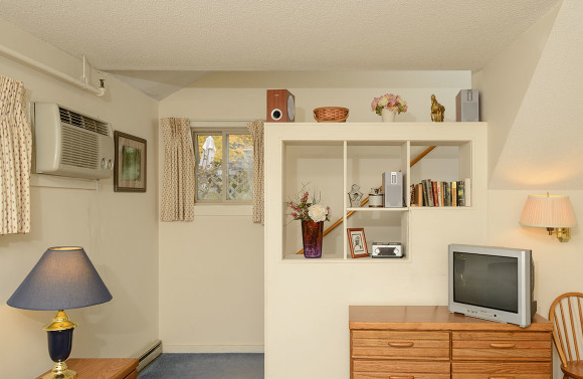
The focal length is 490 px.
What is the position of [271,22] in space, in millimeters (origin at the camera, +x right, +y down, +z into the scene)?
(-97, -861, 2550)

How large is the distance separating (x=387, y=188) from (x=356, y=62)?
0.87 meters

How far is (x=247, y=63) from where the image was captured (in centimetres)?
333

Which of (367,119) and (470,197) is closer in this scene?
(470,197)

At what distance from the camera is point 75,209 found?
325cm

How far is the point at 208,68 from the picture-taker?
138 inches

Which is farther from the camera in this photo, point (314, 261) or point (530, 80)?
point (314, 261)

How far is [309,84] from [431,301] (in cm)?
225

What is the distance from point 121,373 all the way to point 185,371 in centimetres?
153

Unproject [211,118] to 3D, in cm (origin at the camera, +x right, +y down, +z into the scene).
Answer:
(-72, -65, 454)

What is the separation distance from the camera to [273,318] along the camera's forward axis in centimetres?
324

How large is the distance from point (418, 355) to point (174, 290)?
262 cm

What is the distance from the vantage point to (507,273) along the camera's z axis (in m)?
2.69

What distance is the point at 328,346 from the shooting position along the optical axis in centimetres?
320

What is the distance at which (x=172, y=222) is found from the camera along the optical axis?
462 cm

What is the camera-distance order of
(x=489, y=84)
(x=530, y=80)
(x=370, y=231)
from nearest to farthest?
(x=530, y=80), (x=489, y=84), (x=370, y=231)

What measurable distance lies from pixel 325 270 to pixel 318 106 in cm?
174

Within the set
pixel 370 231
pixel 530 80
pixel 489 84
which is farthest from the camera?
pixel 370 231

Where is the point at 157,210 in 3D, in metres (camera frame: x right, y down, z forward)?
(-1.22, 0.19, 4.58)

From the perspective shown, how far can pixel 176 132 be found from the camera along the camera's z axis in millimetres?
4499

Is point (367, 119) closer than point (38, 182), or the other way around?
point (38, 182)

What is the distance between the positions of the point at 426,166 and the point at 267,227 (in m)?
1.74

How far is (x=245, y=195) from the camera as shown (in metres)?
4.64
